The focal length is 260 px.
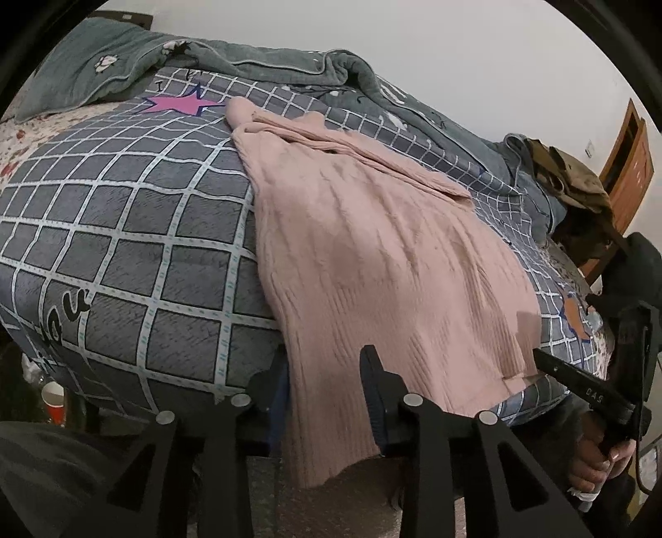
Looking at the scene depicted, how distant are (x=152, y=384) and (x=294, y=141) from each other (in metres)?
0.258

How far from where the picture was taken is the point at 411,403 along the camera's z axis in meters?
0.073

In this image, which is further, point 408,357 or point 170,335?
point 408,357

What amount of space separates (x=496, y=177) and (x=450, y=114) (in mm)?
456

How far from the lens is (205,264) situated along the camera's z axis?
0.425ft

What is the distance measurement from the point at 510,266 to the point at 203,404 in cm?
32.6

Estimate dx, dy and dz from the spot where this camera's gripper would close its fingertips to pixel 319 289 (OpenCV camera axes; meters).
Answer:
(-0.004, -0.034, 0.008)

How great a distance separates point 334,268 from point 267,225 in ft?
0.152

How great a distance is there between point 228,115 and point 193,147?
13.3 centimetres

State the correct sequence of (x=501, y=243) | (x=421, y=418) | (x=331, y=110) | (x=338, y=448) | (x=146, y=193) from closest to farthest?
(x=421, y=418) < (x=338, y=448) < (x=146, y=193) < (x=501, y=243) < (x=331, y=110)

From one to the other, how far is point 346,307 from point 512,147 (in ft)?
2.904

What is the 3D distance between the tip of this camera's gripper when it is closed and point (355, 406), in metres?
0.031

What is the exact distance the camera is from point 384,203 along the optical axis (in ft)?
0.659

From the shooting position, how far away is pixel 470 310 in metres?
0.177

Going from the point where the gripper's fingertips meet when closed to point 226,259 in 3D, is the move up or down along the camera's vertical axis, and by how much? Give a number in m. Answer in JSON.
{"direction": "up", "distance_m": 0.050}

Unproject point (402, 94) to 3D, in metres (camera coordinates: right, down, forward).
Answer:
(0.225, -0.575, 0.571)

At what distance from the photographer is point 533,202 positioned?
1.865ft

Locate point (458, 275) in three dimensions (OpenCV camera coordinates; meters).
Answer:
(0.106, -0.010, 0.187)

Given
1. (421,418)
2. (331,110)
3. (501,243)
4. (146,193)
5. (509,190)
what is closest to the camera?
(421,418)

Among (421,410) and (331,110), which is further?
(331,110)

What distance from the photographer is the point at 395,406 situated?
0.246 ft

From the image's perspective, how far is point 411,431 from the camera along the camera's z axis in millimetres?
65

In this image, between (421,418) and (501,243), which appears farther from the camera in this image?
(501,243)

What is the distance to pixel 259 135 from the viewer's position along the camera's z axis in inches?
8.21

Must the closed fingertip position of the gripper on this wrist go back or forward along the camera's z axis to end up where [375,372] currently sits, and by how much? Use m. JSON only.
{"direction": "back", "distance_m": 0.037}

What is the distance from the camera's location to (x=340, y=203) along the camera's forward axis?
177 mm

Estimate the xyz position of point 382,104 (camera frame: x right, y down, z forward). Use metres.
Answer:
(0.136, -0.448, 0.493)
